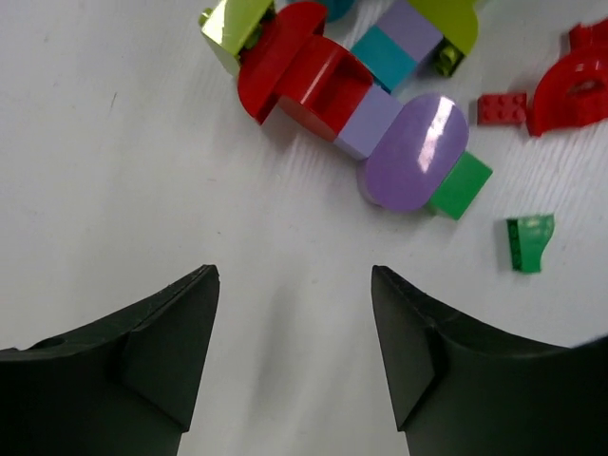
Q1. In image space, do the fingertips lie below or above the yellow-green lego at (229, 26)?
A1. The fingertips appear below the yellow-green lego at (229, 26) in the picture.

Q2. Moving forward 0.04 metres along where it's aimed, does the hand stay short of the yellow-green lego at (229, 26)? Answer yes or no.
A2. yes

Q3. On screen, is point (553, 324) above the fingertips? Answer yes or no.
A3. No.

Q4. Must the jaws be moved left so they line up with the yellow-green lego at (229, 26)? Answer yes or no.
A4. yes

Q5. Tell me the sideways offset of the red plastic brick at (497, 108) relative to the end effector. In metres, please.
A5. It comes to 0.114 metres right.

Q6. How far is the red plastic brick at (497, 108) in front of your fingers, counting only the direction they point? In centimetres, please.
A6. 10.4 centimetres forward.

